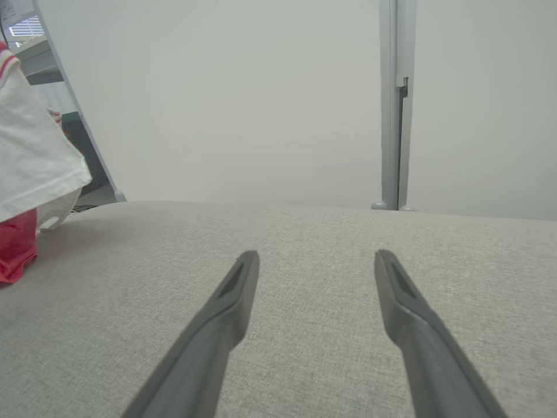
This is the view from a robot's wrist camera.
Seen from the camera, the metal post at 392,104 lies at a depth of 58.1cm.
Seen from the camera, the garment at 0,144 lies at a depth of 30.5cm.
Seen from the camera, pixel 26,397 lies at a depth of 19.1cm.
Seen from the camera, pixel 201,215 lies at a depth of 43.2cm.
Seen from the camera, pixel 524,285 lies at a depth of 18.8cm.
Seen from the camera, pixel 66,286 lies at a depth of 30.7cm.
